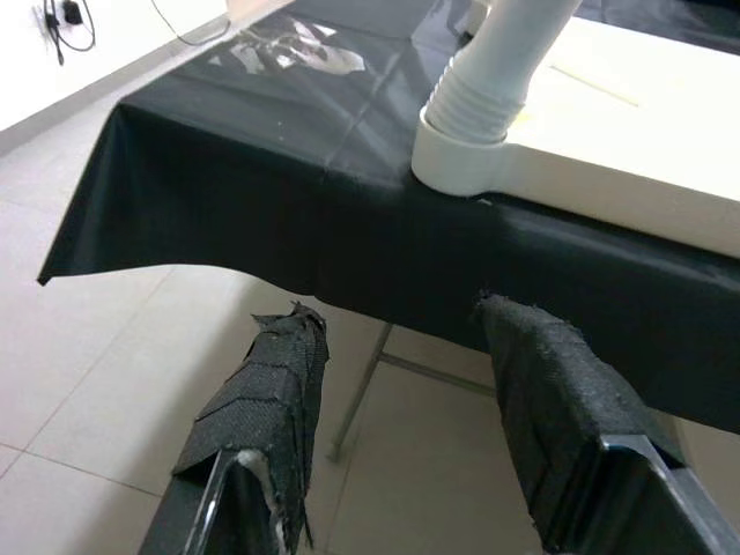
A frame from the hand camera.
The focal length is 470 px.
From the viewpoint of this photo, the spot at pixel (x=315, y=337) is 9 centimetres away.
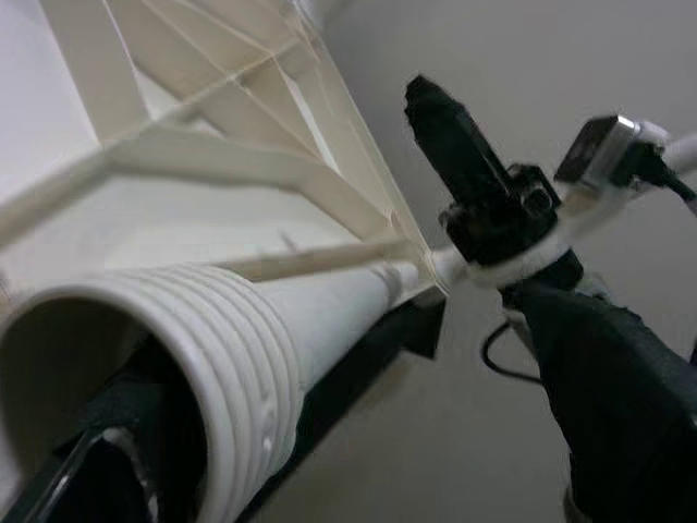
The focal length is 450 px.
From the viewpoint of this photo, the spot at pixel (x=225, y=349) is 7 centimetres away.
